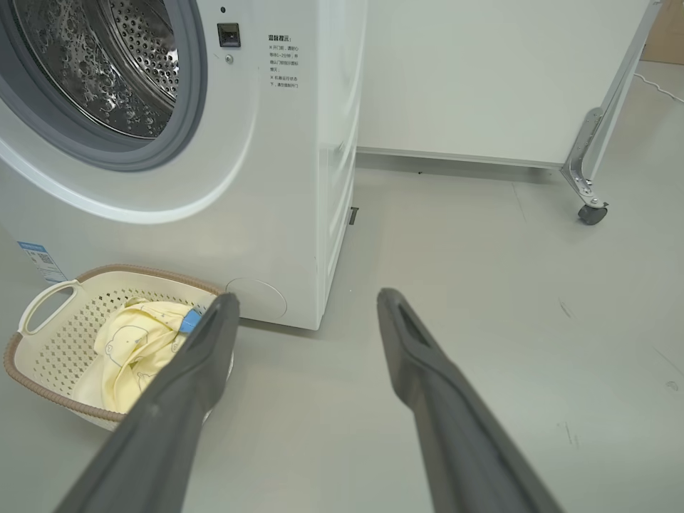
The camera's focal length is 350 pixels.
Distance of the white panel at x=495, y=79 relative to the point at x=590, y=420 in cm?

76.5 cm

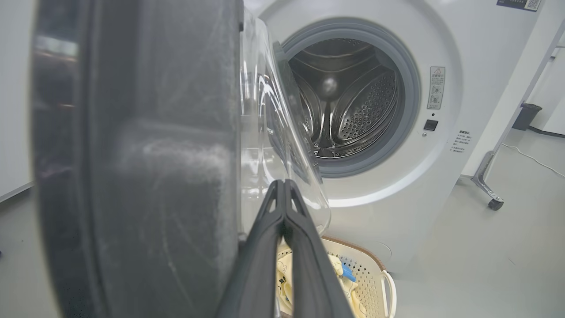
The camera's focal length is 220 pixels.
Distance of the point at x=522, y=235 relative to the point at x=520, y=197 in cm?

39.2 cm

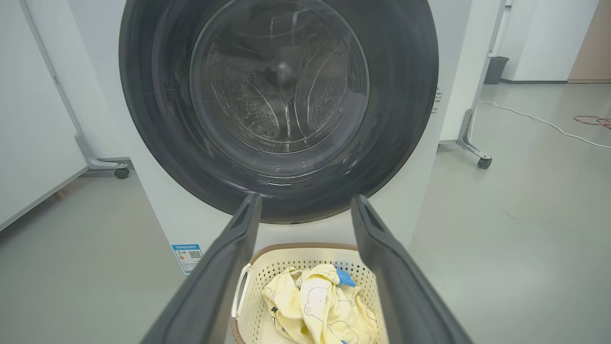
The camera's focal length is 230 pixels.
Distance of the point at x=508, y=180 relative to the door at x=157, y=120 in cm?

123.3 cm

